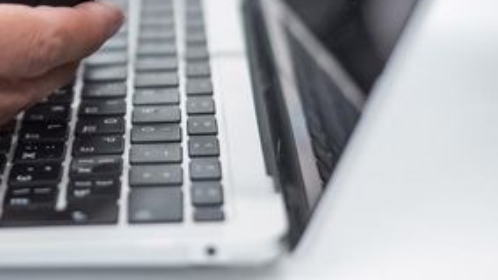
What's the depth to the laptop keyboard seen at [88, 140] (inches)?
26.0 in

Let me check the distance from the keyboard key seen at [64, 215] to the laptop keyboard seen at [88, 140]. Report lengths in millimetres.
67 mm

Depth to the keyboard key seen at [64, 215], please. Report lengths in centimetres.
59.7 cm

